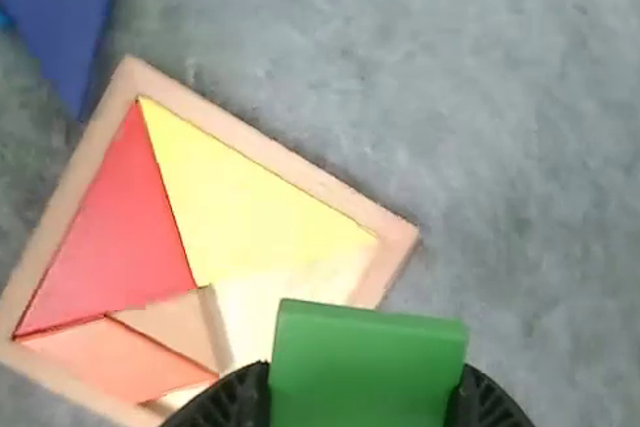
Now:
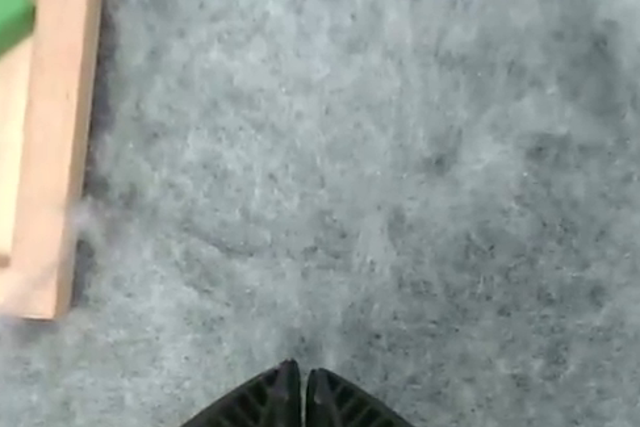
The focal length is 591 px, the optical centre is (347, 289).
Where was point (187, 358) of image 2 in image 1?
out of view
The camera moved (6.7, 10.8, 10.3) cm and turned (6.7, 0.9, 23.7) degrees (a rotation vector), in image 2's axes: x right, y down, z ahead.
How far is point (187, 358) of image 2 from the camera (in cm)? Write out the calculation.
Same point in image 1: out of view, so can't triangulate
Depth by eye ≈ 13.6 cm
